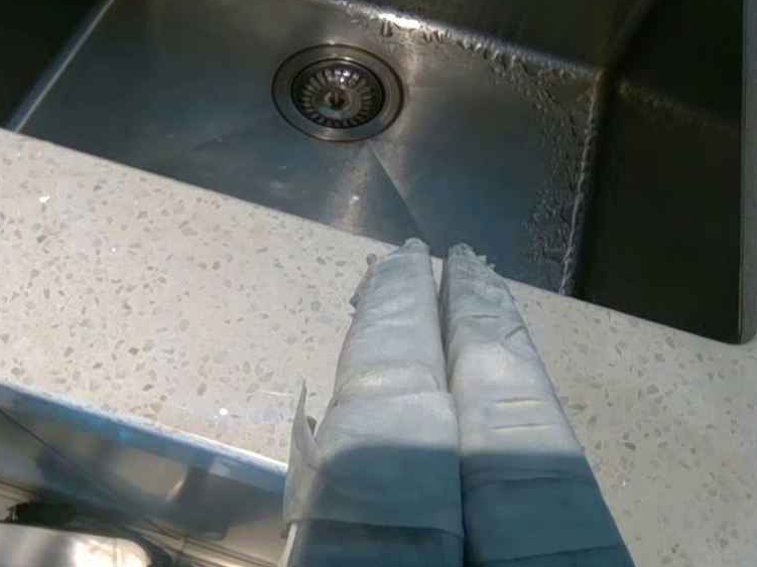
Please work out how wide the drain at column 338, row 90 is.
About 116 mm.
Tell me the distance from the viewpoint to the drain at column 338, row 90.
About 592 mm.
